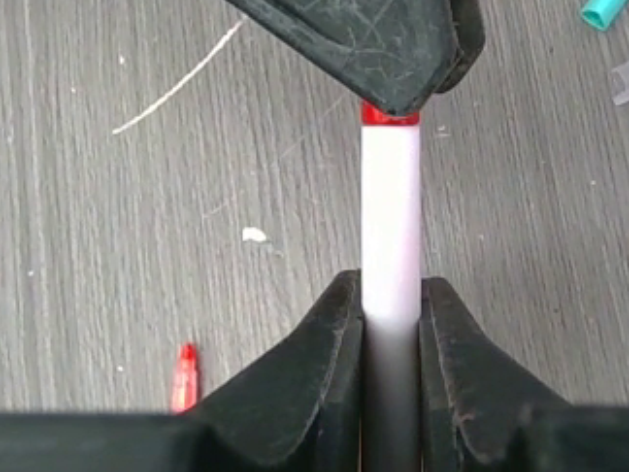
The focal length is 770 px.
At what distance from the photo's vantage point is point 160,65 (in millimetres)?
321

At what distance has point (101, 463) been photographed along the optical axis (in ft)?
0.114

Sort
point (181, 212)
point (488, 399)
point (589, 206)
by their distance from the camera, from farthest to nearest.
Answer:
point (181, 212) → point (589, 206) → point (488, 399)

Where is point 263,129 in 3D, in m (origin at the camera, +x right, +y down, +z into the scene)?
(-0.020, -0.043, 0.311)

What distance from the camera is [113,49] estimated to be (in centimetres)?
32.4

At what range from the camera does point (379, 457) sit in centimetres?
11.5

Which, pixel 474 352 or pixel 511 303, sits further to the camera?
pixel 511 303

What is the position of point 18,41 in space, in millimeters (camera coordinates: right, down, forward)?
(-123, -82, 331)

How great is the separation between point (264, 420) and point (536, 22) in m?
0.262

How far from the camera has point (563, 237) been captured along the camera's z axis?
0.289 metres

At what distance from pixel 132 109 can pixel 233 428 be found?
0.857 ft

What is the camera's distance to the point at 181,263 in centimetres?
31.0

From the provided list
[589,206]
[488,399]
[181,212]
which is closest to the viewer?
[488,399]

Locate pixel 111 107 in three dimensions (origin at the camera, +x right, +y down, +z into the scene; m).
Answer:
(-0.082, -0.053, 0.322)

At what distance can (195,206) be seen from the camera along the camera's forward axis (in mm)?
312

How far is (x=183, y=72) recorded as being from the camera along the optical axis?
31.9cm

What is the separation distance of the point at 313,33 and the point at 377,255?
0.034 m

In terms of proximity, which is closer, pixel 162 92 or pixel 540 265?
pixel 540 265

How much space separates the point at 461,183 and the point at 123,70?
14.7 centimetres

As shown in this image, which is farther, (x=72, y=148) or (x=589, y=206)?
(x=72, y=148)

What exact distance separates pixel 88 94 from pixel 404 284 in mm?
243

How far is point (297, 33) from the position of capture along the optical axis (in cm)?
10.3

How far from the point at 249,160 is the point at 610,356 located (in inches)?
6.32
